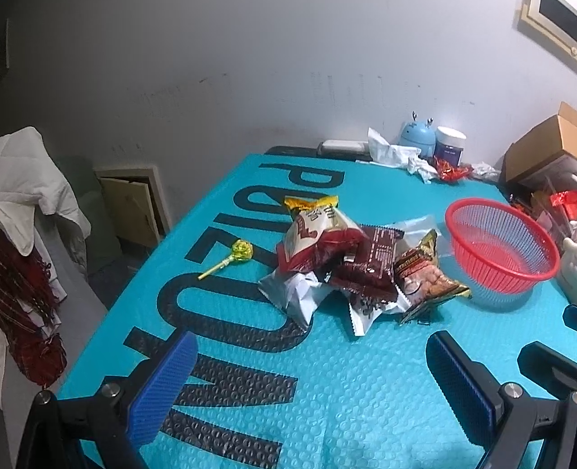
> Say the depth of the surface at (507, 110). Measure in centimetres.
Roughly 47.0 centimeters
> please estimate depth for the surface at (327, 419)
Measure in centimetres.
Roughly 18.2 centimeters
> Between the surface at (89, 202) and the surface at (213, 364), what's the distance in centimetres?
Roughly 96.2 centimeters
